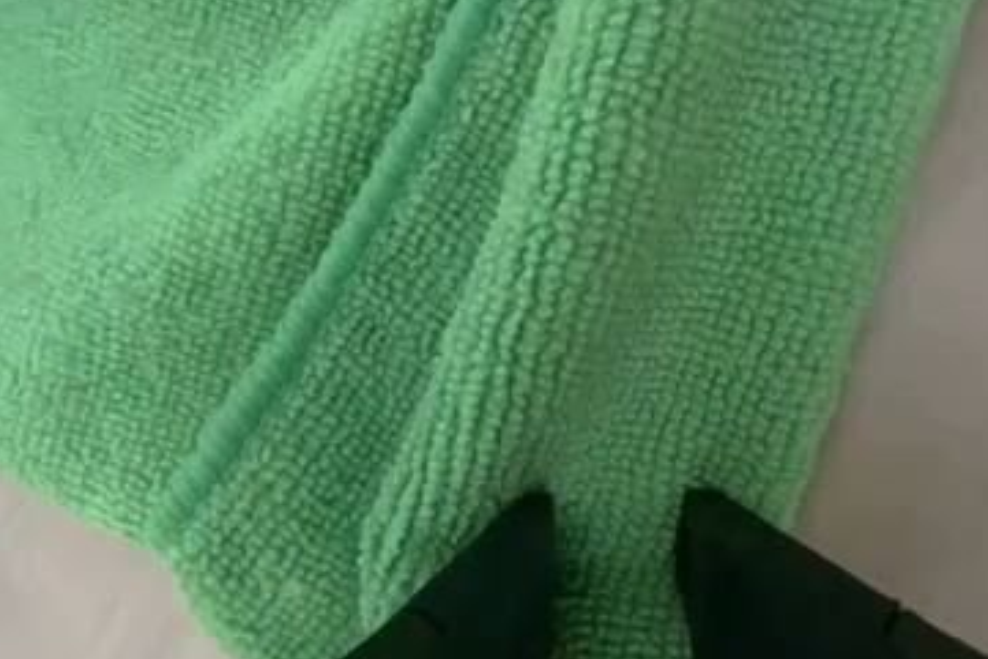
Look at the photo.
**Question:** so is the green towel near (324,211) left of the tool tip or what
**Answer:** yes

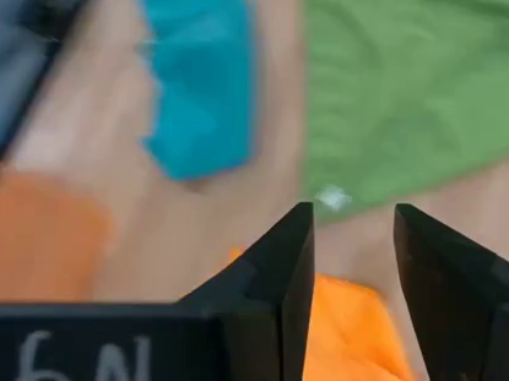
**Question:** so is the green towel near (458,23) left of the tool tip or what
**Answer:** no

